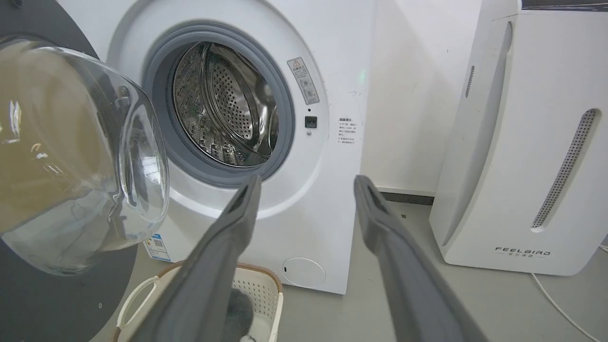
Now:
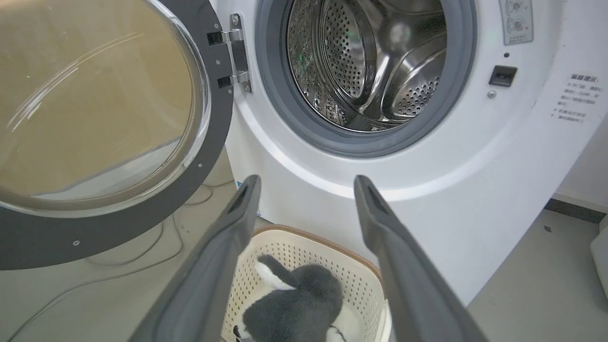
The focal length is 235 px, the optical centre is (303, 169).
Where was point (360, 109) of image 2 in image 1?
[254, 148]
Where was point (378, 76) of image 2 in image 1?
[262, 121]
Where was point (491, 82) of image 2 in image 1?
[306, 126]
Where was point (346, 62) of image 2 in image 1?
[235, 112]
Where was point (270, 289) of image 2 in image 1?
hidden
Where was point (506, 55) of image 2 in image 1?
[309, 110]
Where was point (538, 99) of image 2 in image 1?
[329, 134]
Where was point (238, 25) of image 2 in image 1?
[127, 94]
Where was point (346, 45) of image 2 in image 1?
[232, 99]
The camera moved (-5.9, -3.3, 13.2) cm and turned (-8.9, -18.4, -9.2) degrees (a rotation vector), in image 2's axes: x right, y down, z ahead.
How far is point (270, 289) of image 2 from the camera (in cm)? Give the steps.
Same point in image 1: hidden, so can't triangulate
Estimated depth ≈ 48.8 cm
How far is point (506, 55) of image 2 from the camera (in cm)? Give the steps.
Same point in image 1: (309, 110)
Lens distortion: too large to triangulate
Estimated depth ≈ 24.9 cm
